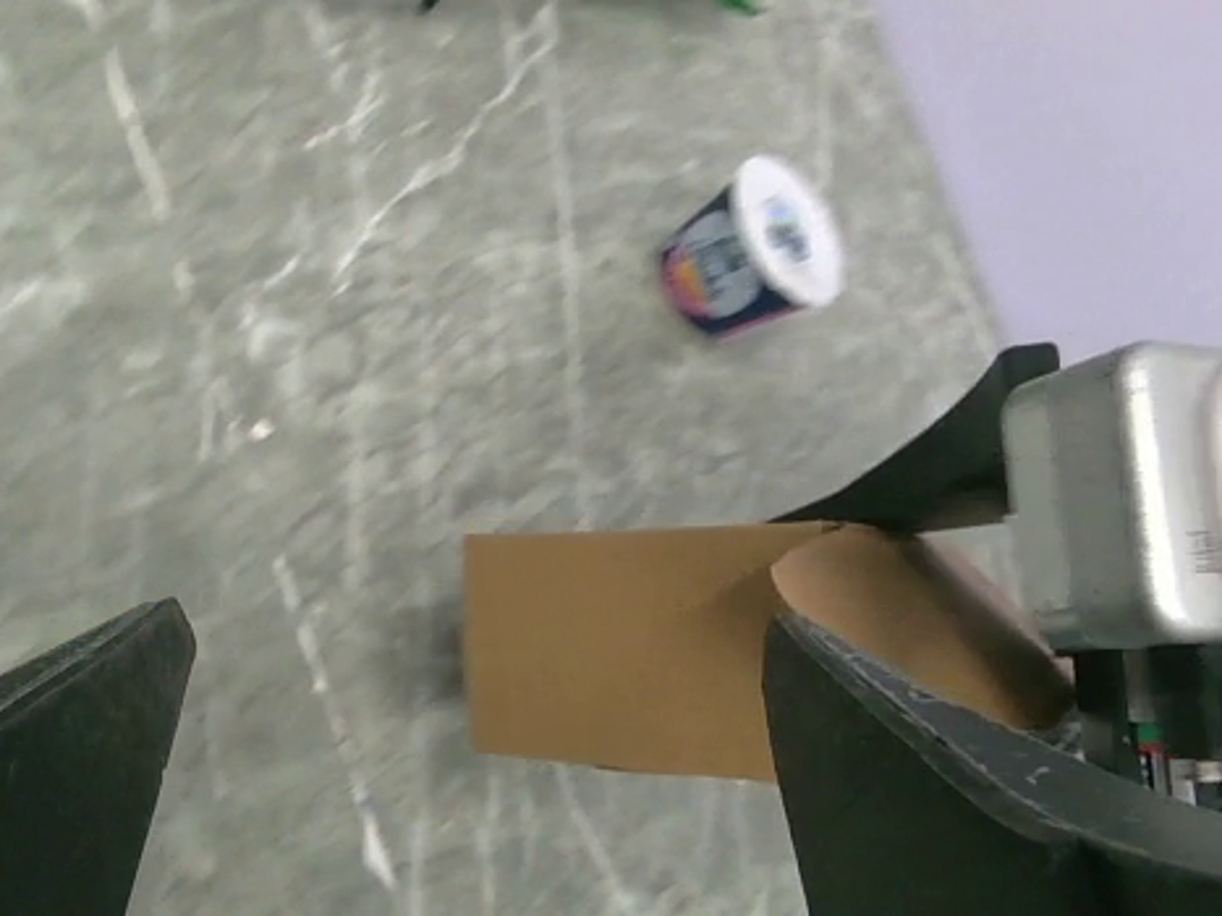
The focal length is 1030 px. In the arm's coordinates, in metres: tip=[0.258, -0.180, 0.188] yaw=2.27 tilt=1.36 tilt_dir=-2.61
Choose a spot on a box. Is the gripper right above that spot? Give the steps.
Box: at (611, 645)
Going straight down, the gripper lands at: (100, 782)
Offset right in the image ≈ 0.080 m
Offset up in the image ≈ 0.027 m
Image right, in the arm's axes = (cos(yaw), sin(yaw)) = (cos(2.27), sin(2.27)) = (-0.644, 0.765)
Image up, in the arm's axes = (-sin(yaw), cos(yaw)) = (-0.765, -0.644)
Move = offset right × image right + offset up × image up = 0.080 × (-0.644, 0.765) + 0.027 × (-0.765, -0.644) = (-0.072, 0.044) m
New position = tip + move = (0.258, -0.180) + (-0.072, 0.044) = (0.186, -0.136) m
Length of the move = √((-0.072)² + 0.044²) = 0.084 m
Lined up (within 0.02 m)? 0.084 ≥ 0.02, so no
